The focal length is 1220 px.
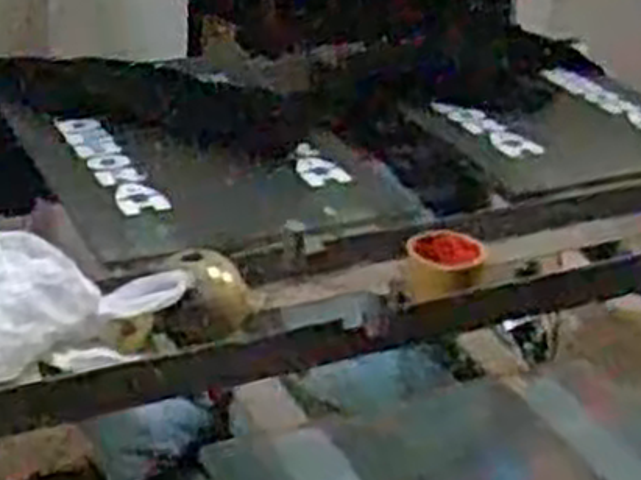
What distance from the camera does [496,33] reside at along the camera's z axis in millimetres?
1794

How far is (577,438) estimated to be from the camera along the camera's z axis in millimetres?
1207

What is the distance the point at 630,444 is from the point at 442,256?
292 mm

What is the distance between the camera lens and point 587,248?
1568 mm

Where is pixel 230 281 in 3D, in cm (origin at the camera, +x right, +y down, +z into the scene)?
(-8.9, 4.0, 119.5)

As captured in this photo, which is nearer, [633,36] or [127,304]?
[127,304]

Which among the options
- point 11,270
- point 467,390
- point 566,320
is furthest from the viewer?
point 566,320

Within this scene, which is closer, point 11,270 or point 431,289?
point 11,270

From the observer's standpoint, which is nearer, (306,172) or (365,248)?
(365,248)

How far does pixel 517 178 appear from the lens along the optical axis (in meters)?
1.701

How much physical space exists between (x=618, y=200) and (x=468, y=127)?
0.255 metres

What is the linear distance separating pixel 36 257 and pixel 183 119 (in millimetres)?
561

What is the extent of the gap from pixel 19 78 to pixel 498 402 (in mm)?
887

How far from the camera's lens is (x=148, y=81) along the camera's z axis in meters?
1.692

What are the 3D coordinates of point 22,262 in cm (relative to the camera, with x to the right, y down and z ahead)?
(-27.7, 2.1, 112.8)

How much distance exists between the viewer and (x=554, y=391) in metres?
1.255

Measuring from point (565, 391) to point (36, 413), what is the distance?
521 millimetres

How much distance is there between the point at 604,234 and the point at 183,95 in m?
0.590

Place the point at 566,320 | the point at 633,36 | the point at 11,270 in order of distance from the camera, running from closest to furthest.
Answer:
the point at 11,270
the point at 566,320
the point at 633,36

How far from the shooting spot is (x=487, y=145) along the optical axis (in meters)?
1.715

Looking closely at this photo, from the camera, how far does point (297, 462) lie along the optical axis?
105.2 cm

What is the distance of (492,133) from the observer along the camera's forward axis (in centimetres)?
171.7

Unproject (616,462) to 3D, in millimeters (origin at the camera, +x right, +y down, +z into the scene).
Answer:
(276, 206, 1171)
